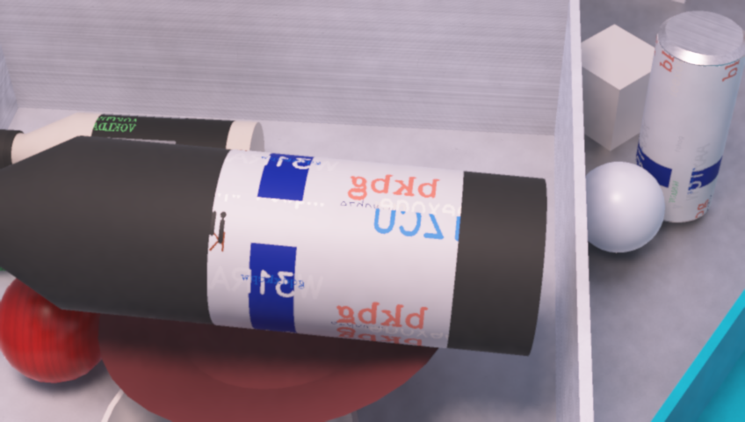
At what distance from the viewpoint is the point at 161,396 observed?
0.611 metres

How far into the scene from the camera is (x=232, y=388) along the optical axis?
624 millimetres

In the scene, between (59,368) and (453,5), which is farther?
(453,5)

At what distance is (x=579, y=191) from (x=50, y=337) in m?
0.294

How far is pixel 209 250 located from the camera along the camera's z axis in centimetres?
56.3

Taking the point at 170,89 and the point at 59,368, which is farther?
the point at 170,89

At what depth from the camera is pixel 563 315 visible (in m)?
0.662

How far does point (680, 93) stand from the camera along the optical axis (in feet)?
2.347

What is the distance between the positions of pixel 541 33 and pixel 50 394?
382 millimetres

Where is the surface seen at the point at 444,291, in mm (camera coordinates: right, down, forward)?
(33, 37, 558)

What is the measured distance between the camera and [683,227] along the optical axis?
2.577 ft

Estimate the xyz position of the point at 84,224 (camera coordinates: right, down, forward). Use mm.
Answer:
(-134, 6, 565)

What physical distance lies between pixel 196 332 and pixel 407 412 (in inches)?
4.95

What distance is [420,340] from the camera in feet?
1.911

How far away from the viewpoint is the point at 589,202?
2.430 ft

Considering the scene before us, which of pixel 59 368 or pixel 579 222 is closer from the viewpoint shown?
pixel 579 222

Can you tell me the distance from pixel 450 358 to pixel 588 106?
23.1 cm
